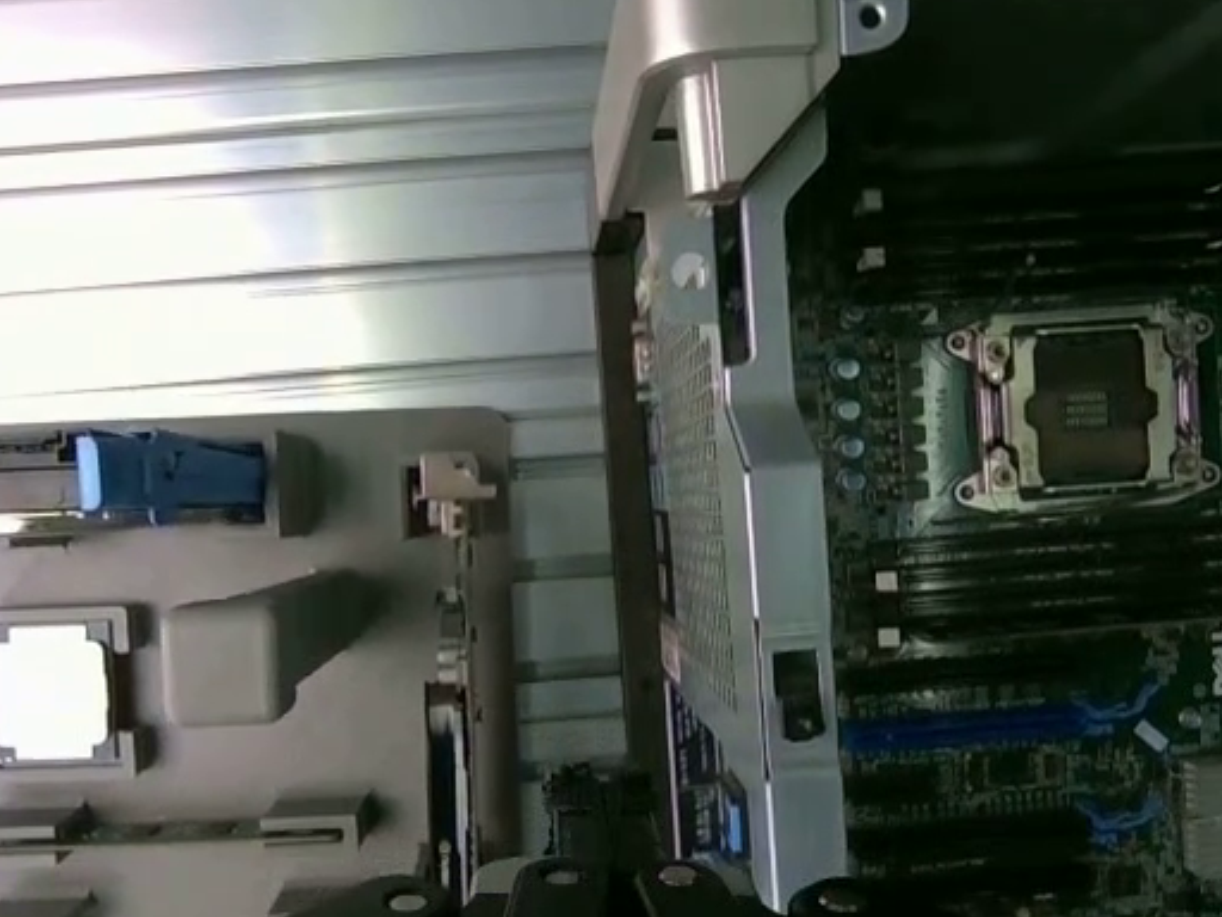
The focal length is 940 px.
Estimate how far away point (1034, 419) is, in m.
0.346
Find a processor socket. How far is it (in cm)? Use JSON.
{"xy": [1084, 392], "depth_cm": 34.6}
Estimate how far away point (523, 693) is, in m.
0.368
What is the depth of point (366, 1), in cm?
35.8
